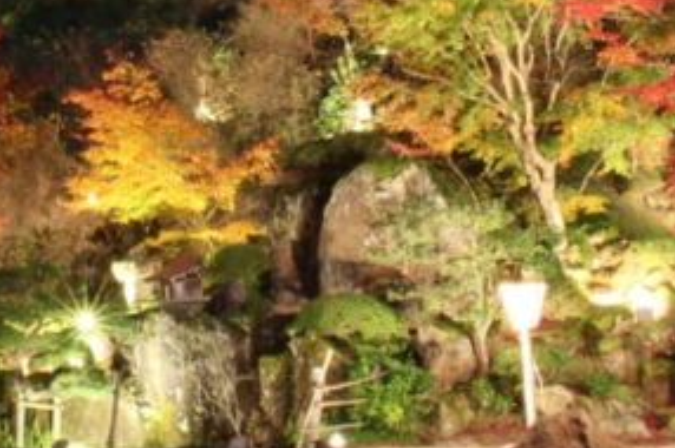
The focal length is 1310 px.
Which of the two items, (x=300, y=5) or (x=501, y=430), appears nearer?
(x=501, y=430)

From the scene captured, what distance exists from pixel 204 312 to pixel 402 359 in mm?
3369

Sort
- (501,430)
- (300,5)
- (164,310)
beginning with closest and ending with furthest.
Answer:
(501,430)
(164,310)
(300,5)

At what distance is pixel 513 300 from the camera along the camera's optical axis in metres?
11.9

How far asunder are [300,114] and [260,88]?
0.78 m

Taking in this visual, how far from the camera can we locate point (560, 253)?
1606cm

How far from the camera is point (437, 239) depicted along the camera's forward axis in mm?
15725

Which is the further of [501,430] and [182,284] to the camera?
[182,284]

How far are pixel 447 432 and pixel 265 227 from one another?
5368mm

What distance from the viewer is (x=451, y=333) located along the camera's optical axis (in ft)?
49.9

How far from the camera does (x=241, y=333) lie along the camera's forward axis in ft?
55.0

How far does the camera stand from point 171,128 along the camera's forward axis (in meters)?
18.3

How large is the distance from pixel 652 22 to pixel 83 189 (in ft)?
25.8

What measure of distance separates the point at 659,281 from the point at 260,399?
190 inches

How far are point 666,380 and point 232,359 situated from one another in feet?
16.5

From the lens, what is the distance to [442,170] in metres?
18.0

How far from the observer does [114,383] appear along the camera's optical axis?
15.6 meters

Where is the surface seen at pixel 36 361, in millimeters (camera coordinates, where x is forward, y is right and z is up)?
(16314, -3765, -1732)

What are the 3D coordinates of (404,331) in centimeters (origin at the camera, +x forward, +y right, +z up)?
(1525, 75, -121)

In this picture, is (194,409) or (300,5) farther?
(300,5)

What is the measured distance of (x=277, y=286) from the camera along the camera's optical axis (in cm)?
1826

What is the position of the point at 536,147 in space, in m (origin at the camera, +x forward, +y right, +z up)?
(16.96, 2.51, 0.99)

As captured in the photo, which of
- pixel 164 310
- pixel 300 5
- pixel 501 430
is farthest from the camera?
pixel 300 5
